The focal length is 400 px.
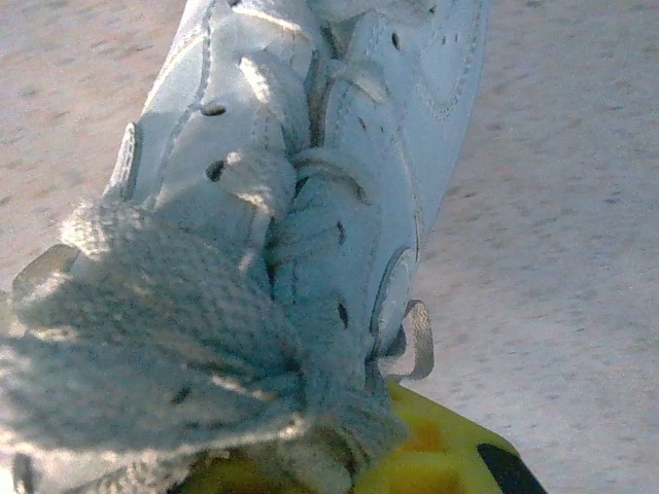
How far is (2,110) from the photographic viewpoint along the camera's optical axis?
0.486 feet

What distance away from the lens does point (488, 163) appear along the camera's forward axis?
18.7cm

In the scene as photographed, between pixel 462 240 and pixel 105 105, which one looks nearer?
pixel 105 105

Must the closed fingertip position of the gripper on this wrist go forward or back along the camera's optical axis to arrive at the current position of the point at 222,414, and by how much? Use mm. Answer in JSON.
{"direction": "back", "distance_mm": 43}

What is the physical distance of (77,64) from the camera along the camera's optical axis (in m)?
0.152

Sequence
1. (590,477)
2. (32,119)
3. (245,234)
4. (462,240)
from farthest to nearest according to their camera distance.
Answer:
1. (590,477)
2. (462,240)
3. (32,119)
4. (245,234)

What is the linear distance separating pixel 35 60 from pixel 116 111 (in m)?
0.033

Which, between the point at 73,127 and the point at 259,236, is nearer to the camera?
the point at 259,236

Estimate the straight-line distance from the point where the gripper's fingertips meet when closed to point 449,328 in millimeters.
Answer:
109

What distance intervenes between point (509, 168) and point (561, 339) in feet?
0.293

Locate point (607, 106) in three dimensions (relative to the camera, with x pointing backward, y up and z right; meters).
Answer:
(-0.197, 0.072, 0.137)

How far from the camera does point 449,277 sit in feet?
0.610

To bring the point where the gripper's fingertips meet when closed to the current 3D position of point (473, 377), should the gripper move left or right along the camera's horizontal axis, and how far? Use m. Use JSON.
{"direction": "right", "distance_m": 0.066}

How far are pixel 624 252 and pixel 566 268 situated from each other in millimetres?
35

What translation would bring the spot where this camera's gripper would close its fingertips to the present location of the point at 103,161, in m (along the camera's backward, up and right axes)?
(-0.062, 0.070, -0.090)

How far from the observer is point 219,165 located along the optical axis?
0.231 ft

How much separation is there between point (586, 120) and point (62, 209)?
23.7 cm

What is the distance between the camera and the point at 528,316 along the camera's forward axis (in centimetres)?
19.5

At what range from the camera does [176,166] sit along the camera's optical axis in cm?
6.9

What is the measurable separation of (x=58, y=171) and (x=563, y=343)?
0.238 m

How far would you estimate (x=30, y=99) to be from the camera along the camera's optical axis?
0.150 m

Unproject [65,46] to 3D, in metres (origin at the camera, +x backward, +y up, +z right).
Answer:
(-0.151, 0.077, -0.100)

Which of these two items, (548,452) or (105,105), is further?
(548,452)

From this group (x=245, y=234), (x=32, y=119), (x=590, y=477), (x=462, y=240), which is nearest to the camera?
(x=245, y=234)

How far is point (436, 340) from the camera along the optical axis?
0.611 ft

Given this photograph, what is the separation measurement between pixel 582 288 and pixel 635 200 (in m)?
0.054

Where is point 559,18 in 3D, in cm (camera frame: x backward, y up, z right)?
(-19.0, 11.1, 10.9)
